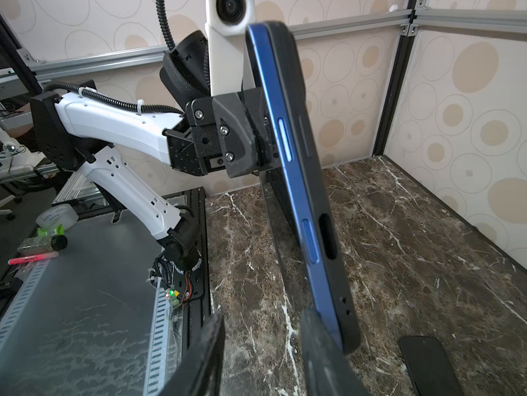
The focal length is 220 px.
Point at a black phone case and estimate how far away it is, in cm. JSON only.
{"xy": [282, 39], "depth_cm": 9.7}
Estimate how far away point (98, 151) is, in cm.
39.1
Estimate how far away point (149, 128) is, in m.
0.31
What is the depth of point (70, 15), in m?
0.49
